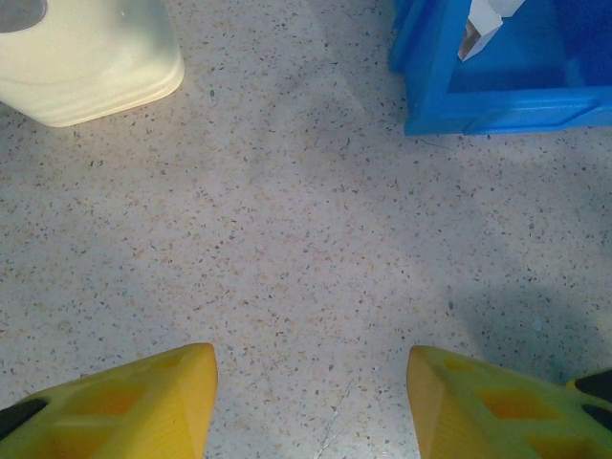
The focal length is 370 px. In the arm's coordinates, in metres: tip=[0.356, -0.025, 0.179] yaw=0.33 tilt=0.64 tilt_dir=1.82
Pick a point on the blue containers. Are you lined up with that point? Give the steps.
Blue containers: at (497, 119)
Spot straight below the gripper: (297, 318)
Error right in the picture ≈ 0.125 m
Error up in the picture ≈ 0.126 m
Picture right, in the arm's axes = (cos(yaw), sin(yaw)) = (cos(0.33), sin(0.33)) = (0.946, 0.324)
Picture up, in the arm's axes = (-sin(yaw), cos(yaw)) = (-0.324, 0.946)
Move = error right × picture right + error up × picture up = 0.125 × (0.946, 0.324) + 0.126 × (-0.324, 0.946) = (0.077, 0.160) m
Goal = tip + move = (0.356, -0.025) + (0.077, 0.160) = (0.433, 0.135) m
Distance to move = √(0.077² + 0.160²) = 0.178 m
Lined up (within 0.02 m)? 0.178 ≥ 0.02, so no
